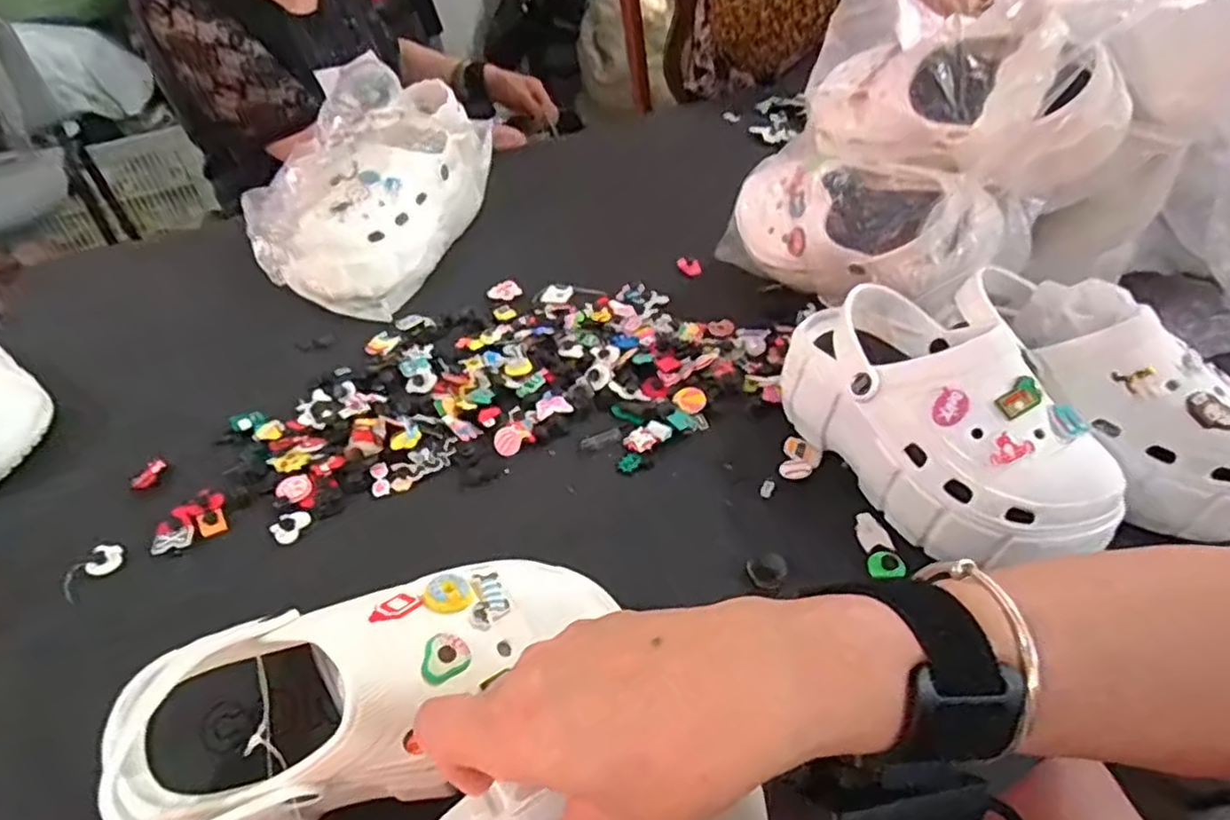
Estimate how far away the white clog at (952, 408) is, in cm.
48.8
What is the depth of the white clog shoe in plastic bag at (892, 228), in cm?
61.4
